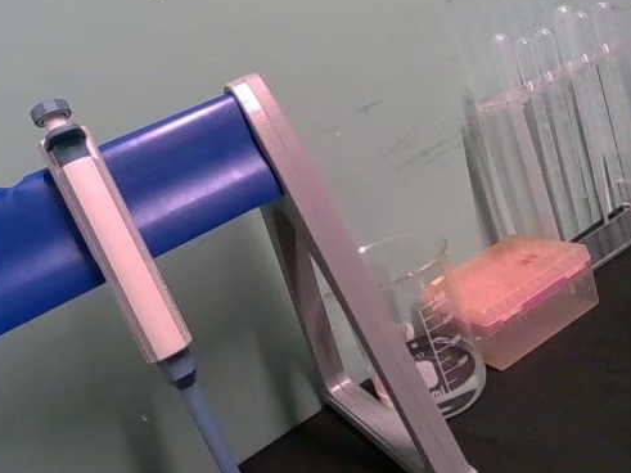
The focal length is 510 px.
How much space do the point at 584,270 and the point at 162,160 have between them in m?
0.329

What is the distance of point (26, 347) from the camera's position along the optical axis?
1.123 feet

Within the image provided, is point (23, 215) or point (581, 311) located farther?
point (581, 311)

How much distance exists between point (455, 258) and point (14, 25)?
379mm

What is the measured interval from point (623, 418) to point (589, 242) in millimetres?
205

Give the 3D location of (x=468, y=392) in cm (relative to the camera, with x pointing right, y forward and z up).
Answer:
(10.3, 35.0, -10.6)

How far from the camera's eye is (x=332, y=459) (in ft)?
1.188

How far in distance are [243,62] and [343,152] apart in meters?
0.103

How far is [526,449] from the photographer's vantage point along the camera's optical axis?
0.309 meters

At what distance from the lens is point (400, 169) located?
419mm

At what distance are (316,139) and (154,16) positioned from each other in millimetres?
144

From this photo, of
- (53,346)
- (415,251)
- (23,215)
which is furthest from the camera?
(415,251)

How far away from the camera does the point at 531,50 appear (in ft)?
1.450

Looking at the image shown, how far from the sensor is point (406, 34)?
1.304 ft

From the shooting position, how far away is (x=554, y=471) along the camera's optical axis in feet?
0.960

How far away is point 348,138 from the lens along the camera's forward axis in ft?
1.305

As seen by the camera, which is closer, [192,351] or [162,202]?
[162,202]

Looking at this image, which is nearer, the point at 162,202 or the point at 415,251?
the point at 162,202

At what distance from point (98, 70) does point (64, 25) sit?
0.109 ft

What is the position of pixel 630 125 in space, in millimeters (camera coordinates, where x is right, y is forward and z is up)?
(304, 497, 108)

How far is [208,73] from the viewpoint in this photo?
350mm

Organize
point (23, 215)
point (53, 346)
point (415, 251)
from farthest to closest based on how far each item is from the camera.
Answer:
point (415, 251)
point (53, 346)
point (23, 215)

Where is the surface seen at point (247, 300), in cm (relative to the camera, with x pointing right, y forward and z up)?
(-5.3, 39.5, -4.9)
